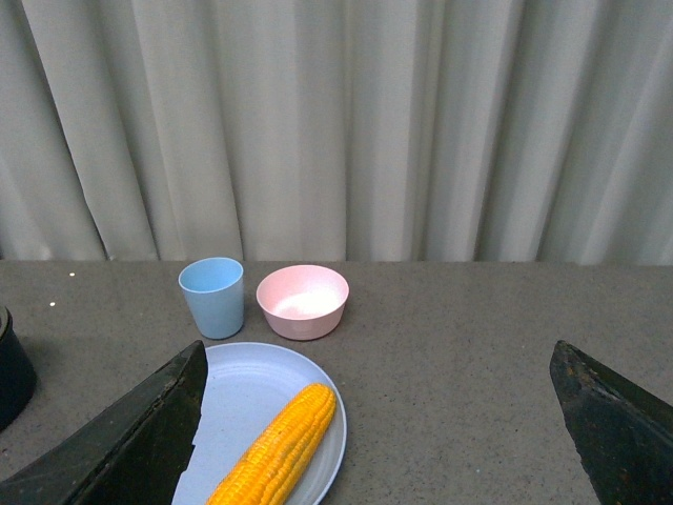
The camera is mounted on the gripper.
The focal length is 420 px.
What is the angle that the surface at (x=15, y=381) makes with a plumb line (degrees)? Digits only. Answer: 4
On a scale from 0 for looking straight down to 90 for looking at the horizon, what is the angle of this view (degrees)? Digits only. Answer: 61
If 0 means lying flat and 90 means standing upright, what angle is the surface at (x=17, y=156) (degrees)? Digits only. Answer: 85
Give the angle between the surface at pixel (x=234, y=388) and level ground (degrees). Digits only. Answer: 2
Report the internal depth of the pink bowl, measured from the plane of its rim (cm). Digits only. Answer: 4.0
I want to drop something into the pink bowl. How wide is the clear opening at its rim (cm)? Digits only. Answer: 11.7
